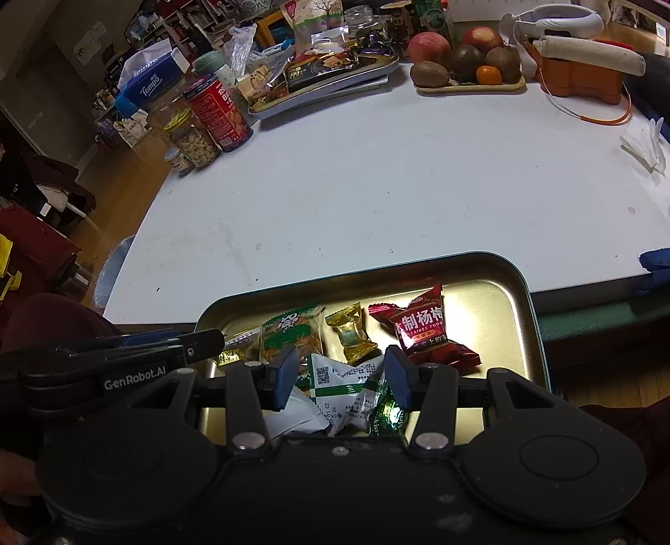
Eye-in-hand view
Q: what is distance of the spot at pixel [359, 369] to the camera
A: 22.0 centimetres
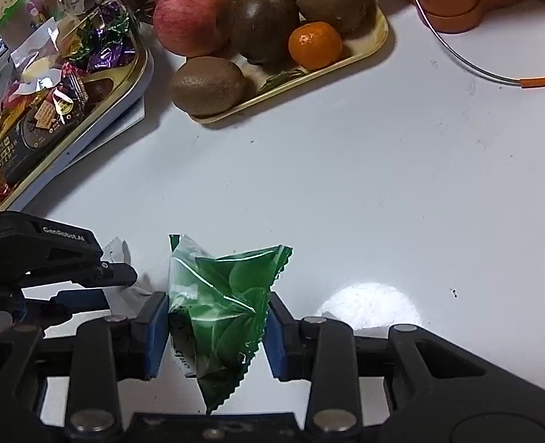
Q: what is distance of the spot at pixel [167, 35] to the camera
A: 33.7 centimetres
